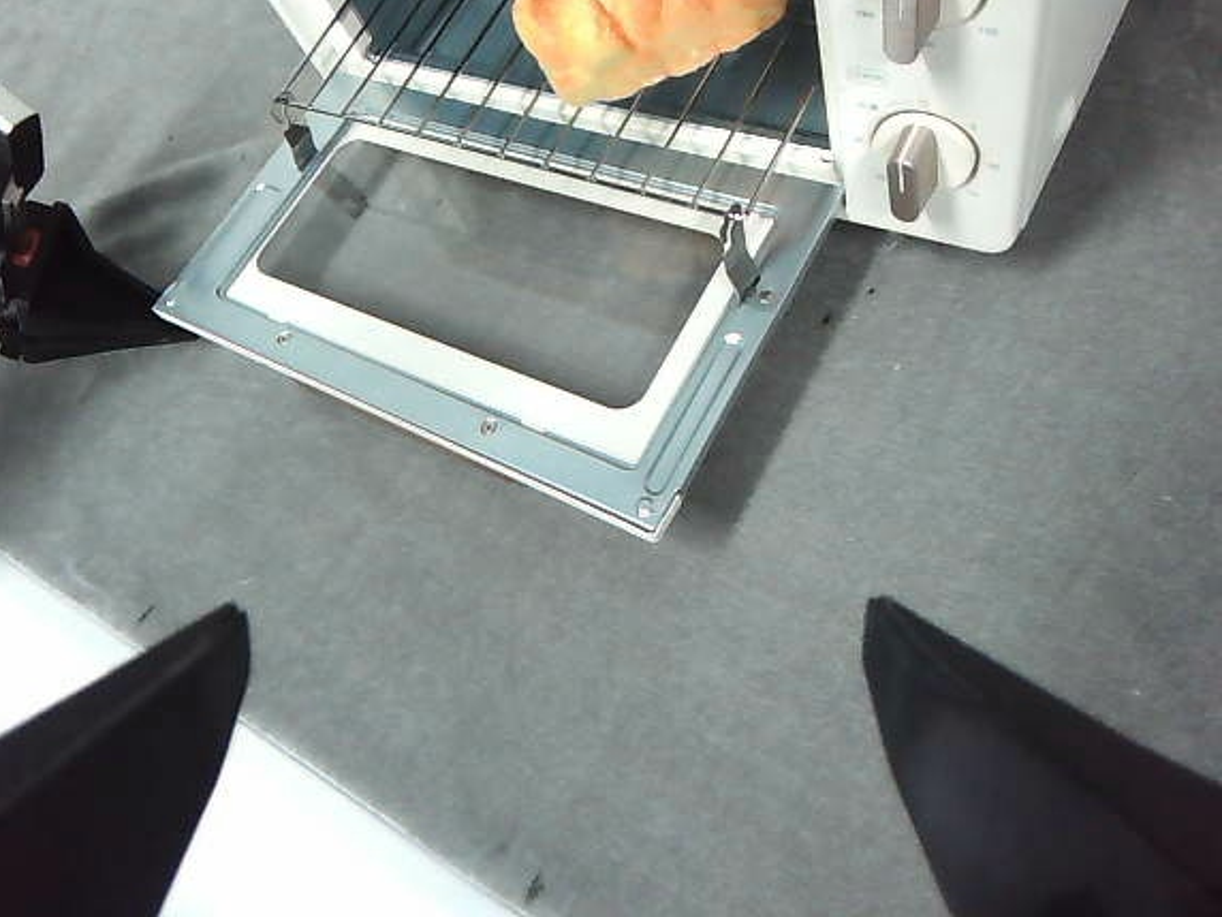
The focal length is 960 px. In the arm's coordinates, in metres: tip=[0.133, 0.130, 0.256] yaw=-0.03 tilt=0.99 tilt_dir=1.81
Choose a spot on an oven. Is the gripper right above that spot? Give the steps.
Oven: at (535, 281)
Spot straight below the gripper: (820, 868)
Error right in the image: about -0.098 m
Error up in the image: about 0.257 m
Image right, in the arm's axes = (cos(yaw), sin(yaw)) = (cos(-0.03), sin(-0.03)) = (1.000, -0.030)
Image up, in the arm's axes = (-sin(yaw), cos(yaw)) = (0.030, 1.000)
Move = error right * image right + error up * image up = -0.098 * (1.000, -0.030) + 0.257 * (0.030, 1.000) = (-0.090, 0.260) m
Target = tip + move = (0.133, 0.130) + (-0.090, 0.260) = (0.043, 0.390) m
Distance to move = sqrt((-0.090)^2 + 0.260^2) = 0.275 m
Lined up (within 0.02 m)? 0.275 >= 0.02, so no
